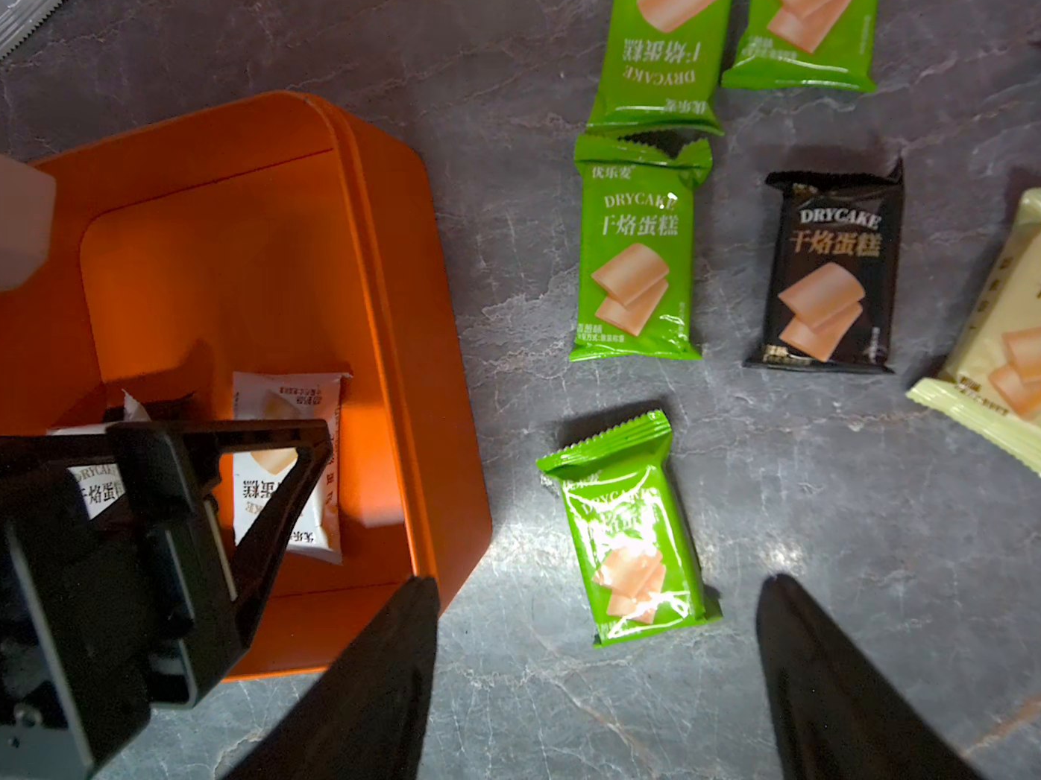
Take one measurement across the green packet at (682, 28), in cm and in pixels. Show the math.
True size ≈ 4.3 cm
Opposite edges: (611, 18), (725, 34)
Size in pixels = sqrt((725 - 611)^2 + (34 - 18)^2) = 115 px
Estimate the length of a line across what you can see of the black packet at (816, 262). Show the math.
True size ≈ 4.3 cm
Opposite edges: (773, 260), (897, 268)
Size in pixels = sqrt((897 - 773)^2 + (268 - 260)^2) = 124 px
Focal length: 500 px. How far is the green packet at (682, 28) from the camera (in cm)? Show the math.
Distance = focal length * true size / size in pixels = 500 * 4.3 / 115 = 18.7 cm
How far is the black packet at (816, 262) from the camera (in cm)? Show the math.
Distance = focal length * true size / size in pixels = 500 * 4.3 / 124 = 17.3 cm
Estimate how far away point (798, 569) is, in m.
0.205
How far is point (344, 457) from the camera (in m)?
0.230
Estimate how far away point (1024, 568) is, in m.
0.192
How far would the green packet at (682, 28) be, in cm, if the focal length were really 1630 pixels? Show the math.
Distance = focal length * true size / size in pixels = 1630 * 4.3 / 115 = 60.9 cm
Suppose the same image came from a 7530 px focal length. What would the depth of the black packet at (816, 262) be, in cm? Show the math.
Distance = focal length * true size / size in pixels = 7530 * 4.3 / 124 = 261.1 cm
